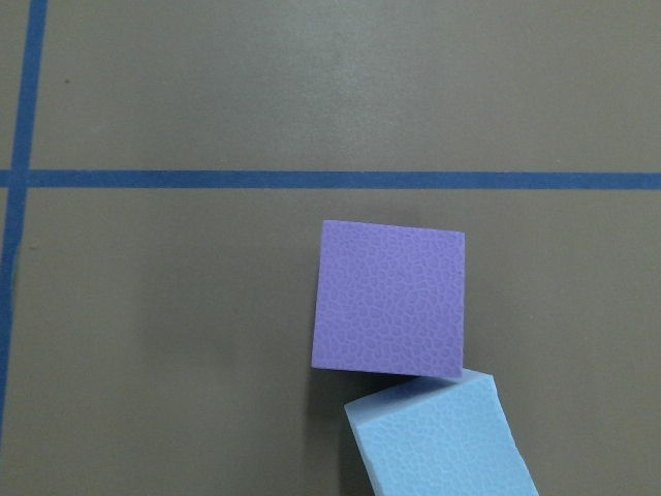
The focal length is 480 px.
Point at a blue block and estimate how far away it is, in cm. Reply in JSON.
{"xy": [432, 436], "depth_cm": 18.7}
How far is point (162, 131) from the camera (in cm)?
26.8
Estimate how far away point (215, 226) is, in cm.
26.0
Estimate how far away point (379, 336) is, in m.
0.19
